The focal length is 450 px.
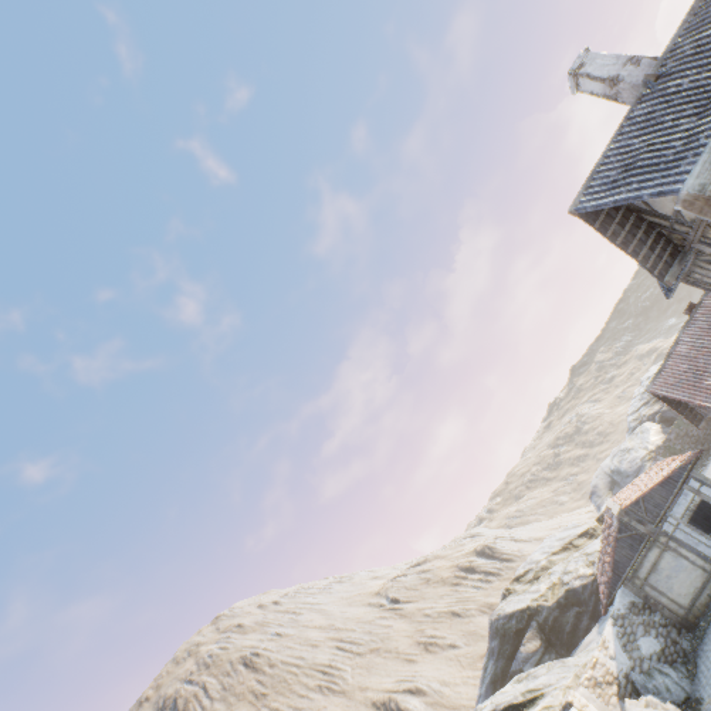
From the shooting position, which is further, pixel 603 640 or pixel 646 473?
pixel 646 473

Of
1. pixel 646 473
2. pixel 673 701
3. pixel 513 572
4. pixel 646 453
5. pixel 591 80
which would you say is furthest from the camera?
pixel 513 572

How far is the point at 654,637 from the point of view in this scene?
677 inches

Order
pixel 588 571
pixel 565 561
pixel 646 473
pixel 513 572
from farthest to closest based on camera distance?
pixel 513 572 > pixel 565 561 > pixel 588 571 > pixel 646 473

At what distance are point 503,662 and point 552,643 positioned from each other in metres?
3.71

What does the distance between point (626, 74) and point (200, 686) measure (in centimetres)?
8340

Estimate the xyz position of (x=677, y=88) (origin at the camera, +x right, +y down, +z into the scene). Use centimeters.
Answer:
(837, -689, 1116)

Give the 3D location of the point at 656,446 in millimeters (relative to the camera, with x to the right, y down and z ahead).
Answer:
(24582, 7373, 35165)

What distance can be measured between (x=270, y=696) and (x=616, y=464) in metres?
49.9

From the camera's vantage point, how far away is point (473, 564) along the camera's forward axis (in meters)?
61.4

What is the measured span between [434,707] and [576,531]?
72.2 ft

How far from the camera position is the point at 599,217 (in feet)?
40.6

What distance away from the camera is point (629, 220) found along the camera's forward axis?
1252 centimetres

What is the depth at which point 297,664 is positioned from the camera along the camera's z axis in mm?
59811

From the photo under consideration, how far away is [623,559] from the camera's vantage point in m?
18.9

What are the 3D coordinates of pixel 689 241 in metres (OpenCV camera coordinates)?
(9.51, -3.22, 12.22)

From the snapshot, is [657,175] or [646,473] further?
[646,473]

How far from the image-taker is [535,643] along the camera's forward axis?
28.2 metres

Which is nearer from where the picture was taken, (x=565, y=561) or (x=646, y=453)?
(x=565, y=561)

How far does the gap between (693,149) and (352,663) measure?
62.8 metres

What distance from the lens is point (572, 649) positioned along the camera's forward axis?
27.7 metres

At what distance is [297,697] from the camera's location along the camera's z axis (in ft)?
178

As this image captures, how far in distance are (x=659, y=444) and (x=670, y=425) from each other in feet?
8.94
